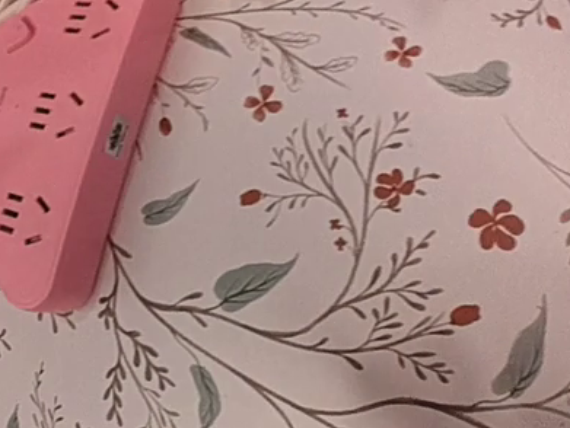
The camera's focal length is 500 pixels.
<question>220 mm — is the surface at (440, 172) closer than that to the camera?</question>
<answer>yes</answer>
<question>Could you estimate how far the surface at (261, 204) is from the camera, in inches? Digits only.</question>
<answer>6.8</answer>
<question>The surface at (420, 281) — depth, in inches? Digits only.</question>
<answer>6.0</answer>
